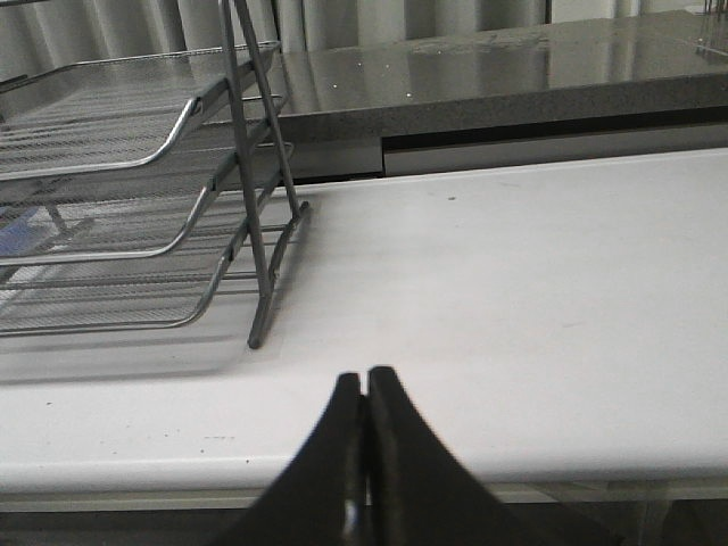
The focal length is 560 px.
Can you estimate how far the rack at 245,149 is from the surface at 410,503 (m)?
0.426
depth from camera for the surface at 354,276
Give it in m.
0.533
Give me the depth of the surface at 141,255. Give it in m.
0.383
Which one is less deep in the scene, the surface at 303,484 or the rack at 245,149?
surface at 303,484
From where this photo was taken, how far away is the surface at 138,399 (m)?
0.409
Depth-wise, which is further back, the surface at 55,379 or the surface at 410,503?
surface at 55,379
the surface at 514,204 further than 1 m from cam
Answer yes or no.
no
